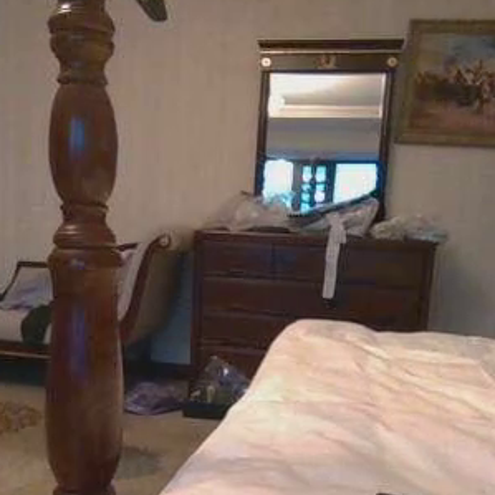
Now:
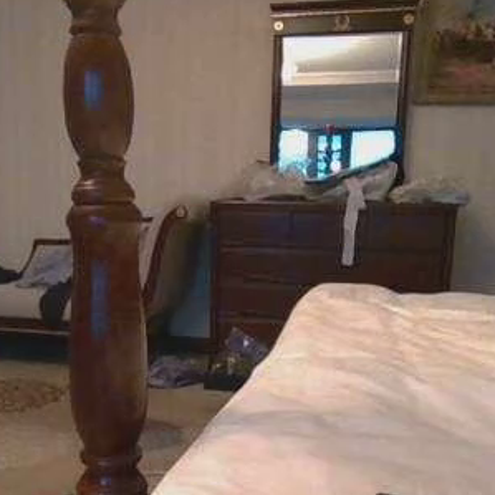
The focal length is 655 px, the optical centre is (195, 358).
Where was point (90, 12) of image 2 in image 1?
[77, 64]
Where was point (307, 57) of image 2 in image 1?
[293, 91]
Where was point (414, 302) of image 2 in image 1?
[390, 341]
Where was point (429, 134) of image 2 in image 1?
[410, 173]
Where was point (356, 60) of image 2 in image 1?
[341, 95]
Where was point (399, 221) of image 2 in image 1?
[379, 256]
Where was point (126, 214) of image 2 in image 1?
[106, 259]
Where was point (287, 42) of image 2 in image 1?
[274, 77]
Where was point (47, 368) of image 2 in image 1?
[26, 390]
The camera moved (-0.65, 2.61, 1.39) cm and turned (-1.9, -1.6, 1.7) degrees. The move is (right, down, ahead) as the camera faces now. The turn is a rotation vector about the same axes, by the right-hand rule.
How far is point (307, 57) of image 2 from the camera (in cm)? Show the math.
Same point in image 1: (293, 91)
Lens distortion: small
With the camera's turn undone = (293, 91) rotated by (1.9, 1.6, -1.7) degrees = (305, 61)
Parallax in y = 61 − 57 = 4 px, too small to triangulate
Estimated depth ≈ 340.3 cm
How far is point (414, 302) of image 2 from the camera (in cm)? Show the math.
Same point in image 1: (390, 341)
Lens distortion: small
With the camera's turn undone = (390, 341) rotated by (1.9, 1.6, -1.7) degrees = (409, 313)
Parallax in y = 313 − 302 = 11 px
Pixels from centre = 313 − 358 = -45 px
Depth = (focal length × move down − pixels from centre × move ahead) / parallax = (655 × 2.61 − (-45) × 1.39) / 11 = (1709.55 − (-62.55)) / 11 = 1772.1 / 11 = 161.1 cm
